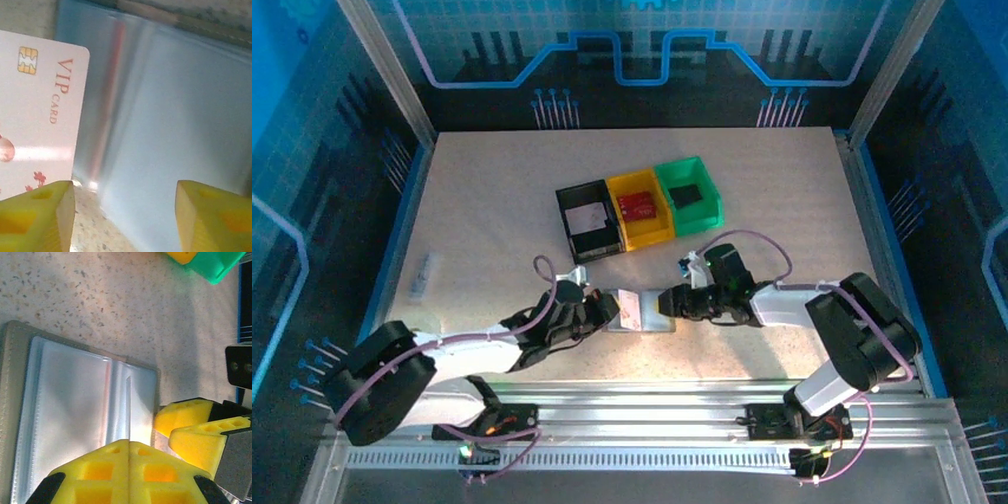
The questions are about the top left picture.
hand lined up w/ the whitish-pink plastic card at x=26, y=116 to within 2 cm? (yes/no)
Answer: no
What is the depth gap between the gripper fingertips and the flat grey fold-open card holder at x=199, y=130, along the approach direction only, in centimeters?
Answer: 1.4
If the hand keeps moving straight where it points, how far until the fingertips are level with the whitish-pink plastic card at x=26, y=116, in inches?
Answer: 1.7
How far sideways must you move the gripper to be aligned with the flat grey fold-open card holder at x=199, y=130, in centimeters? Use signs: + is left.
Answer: -2.6
